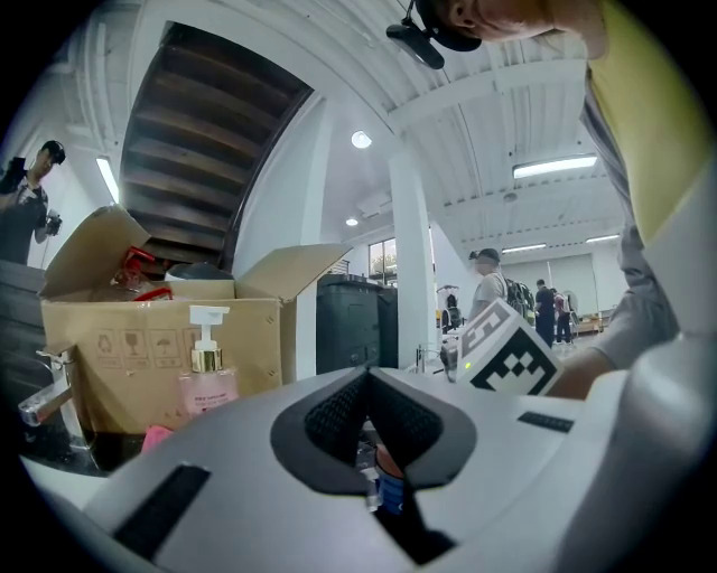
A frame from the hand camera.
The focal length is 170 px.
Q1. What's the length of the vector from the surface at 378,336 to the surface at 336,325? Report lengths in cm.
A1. 39.7

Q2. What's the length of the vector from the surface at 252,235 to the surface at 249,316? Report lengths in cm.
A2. 135.4

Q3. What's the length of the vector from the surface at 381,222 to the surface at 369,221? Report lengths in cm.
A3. 57.5

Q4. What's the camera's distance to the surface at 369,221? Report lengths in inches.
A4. 268.3

